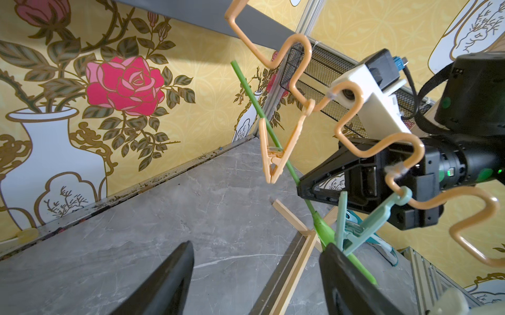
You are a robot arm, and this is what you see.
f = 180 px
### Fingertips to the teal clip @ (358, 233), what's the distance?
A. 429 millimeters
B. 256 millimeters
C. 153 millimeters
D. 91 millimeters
D. 91 millimeters

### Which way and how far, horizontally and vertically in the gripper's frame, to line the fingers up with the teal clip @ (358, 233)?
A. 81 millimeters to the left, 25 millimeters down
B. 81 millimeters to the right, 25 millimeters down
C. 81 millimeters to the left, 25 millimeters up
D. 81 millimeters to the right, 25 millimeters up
B. 81 millimeters to the right, 25 millimeters down

